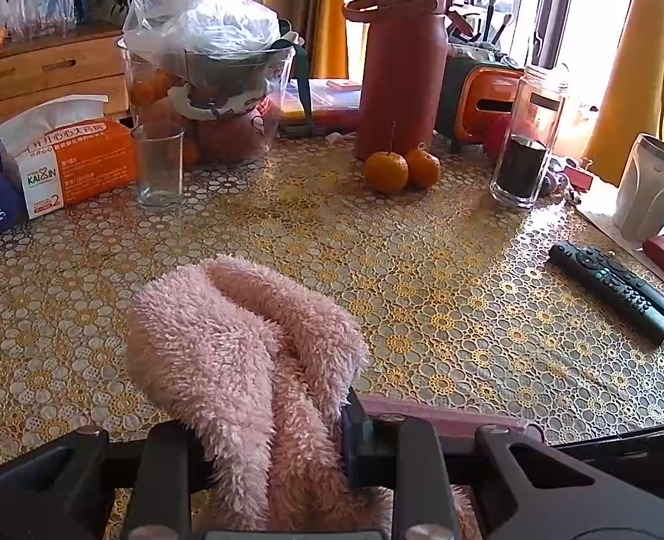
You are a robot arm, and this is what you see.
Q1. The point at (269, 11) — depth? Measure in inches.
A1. The point at (269, 11) has a depth from the camera of 21.2in.

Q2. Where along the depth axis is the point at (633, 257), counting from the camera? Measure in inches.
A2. The point at (633, 257) has a depth from the camera of 20.7in.

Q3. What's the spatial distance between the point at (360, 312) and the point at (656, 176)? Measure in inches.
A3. The 3D distance between the point at (360, 312) and the point at (656, 176) comes to 17.5in.

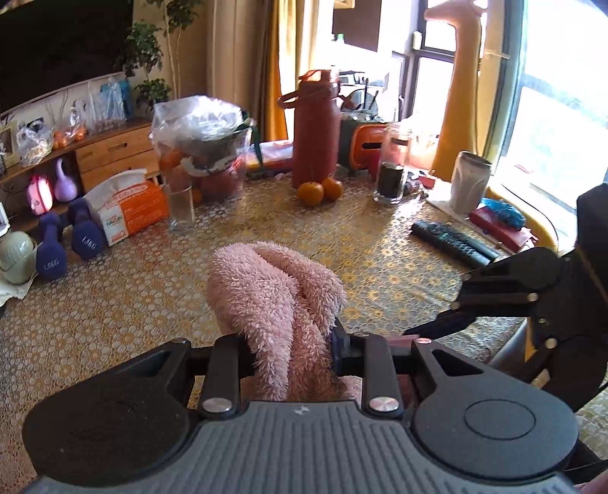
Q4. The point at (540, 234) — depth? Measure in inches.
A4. The point at (540, 234) has a depth from the camera of 29.4in.

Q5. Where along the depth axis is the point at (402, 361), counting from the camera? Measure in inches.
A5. The point at (402, 361) has a depth from the camera of 3.5in.

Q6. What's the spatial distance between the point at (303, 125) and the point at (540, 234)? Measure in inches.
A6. The 3D distance between the point at (303, 125) and the point at (540, 234) comes to 35.3in.

